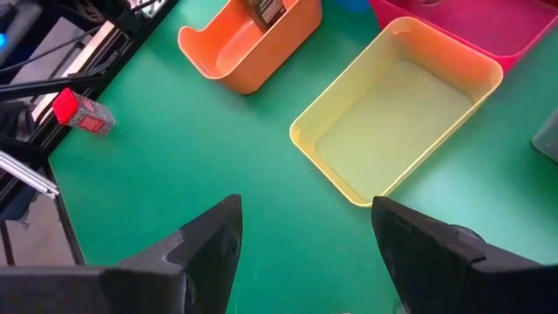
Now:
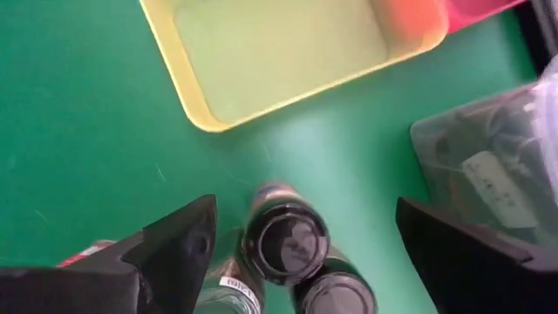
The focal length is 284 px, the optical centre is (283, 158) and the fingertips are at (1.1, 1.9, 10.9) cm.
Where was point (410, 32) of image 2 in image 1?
[478, 79]
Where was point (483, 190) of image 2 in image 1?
out of view
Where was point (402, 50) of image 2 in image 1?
[480, 92]
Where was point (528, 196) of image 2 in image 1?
out of view
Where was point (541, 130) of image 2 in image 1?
out of view
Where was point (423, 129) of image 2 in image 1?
[546, 138]
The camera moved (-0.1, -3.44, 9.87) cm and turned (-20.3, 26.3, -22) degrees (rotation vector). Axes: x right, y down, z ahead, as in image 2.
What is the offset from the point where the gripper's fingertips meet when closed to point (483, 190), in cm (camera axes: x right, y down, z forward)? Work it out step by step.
Match in image 1: out of view, so can't triangulate
Depth by eye ≈ 18.8 cm
Right of the camera ≈ 13.4 cm
Down from the camera ≈ 2.1 cm
From the fingertips = (right, down, depth) − fingertips = (13.4, 2.1, 18.8) − (1.1, 1.9, 10.9) = (12.3, 0.2, 7.9) cm
Would closing now pinch that exact spot? no
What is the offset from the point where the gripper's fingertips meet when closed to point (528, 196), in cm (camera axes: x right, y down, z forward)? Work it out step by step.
Match in image 1: out of view, so can't triangulate
Depth by eye ≈ 15.2 cm
Right of the camera ≈ 13.3 cm
Down from the camera ≈ 2.1 cm
From the fingertips = (right, down, depth) − fingertips = (13.3, 2.1, 15.2) − (1.1, 1.9, 10.9) = (12.2, 0.2, 4.3) cm
Would closing now pinch that exact spot? no
